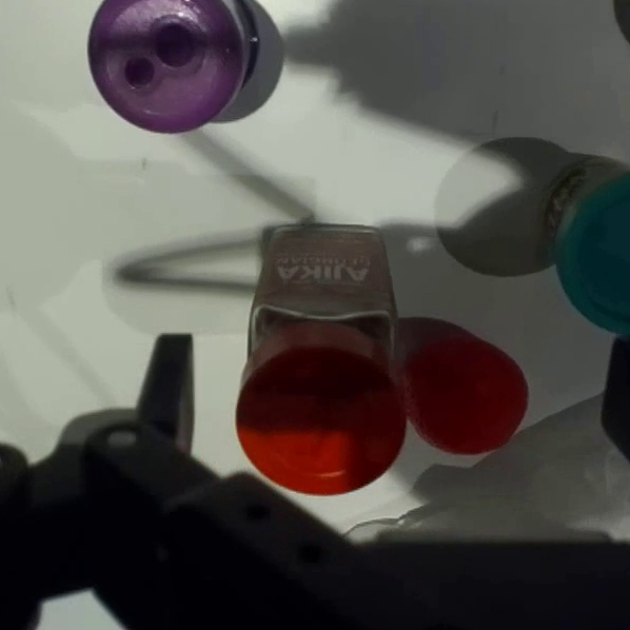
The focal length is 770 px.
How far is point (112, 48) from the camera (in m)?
0.217
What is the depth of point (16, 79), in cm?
28.1
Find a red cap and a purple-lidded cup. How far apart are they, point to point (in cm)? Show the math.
Red cap: pixel (321, 422), depth ~ 19.7 cm
Purple-lidded cup: pixel (172, 27), depth ~ 21.3 cm
Difference in the image plane ~ 11.3 cm
Depth difference = 21.3 - 19.7 = 1.6 cm
Total distance = sqrt(difference in the image plane**2 + depth difference**2) = sqrt(11.3**2 + 1.6**2) = 11.4 cm
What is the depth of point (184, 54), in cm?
21.6
